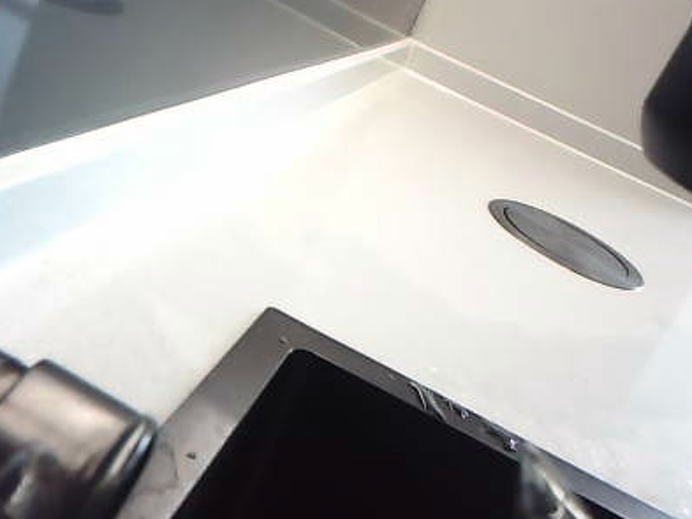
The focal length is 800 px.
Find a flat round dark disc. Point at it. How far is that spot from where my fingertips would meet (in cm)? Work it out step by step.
Where the fingertips would meet: pixel (285, 478), depth ≈ 9.5 cm
Flat round dark disc: pixel (564, 241), depth ≈ 79.2 cm
Forward = object depth - fingertip depth = 79.2 - 9.5 = 69.7 cm
Right of the fingertips ≈ 20.8 cm
Down from the fingertips ≈ 4.5 cm
Total distance = sqrt(forward^2 + right^2 + down^2) = sqrt(69.7^2 + 20.8^2 + 4.5^2) = 72.9 cm
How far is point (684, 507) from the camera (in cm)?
42.0
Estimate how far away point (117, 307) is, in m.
0.378
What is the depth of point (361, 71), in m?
1.042
